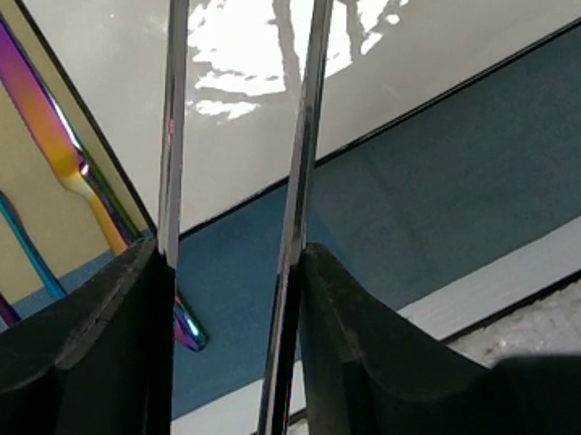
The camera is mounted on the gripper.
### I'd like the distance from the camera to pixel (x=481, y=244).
0.294 m

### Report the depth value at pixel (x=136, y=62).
0.272 m

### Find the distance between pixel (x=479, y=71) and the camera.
0.259 m

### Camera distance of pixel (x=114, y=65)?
0.272 m

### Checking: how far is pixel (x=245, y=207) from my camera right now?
0.296 m

